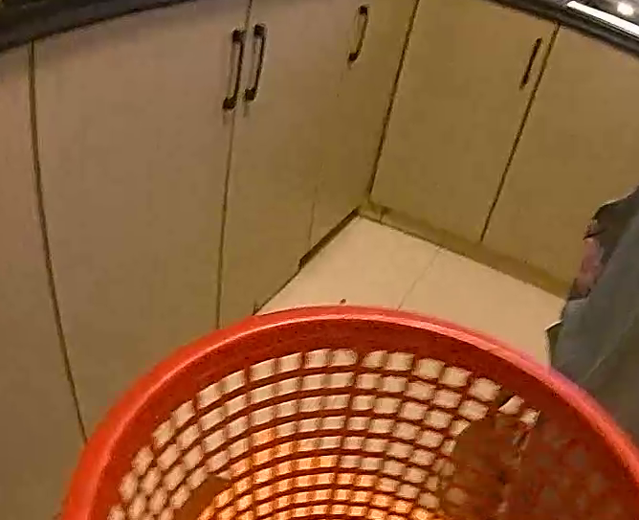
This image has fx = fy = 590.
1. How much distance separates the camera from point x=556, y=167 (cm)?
approx. 144.4 cm
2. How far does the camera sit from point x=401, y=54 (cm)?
approx. 148.6 cm
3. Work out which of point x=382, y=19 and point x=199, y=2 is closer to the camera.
point x=199, y=2
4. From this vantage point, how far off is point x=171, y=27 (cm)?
approx. 68.6 cm
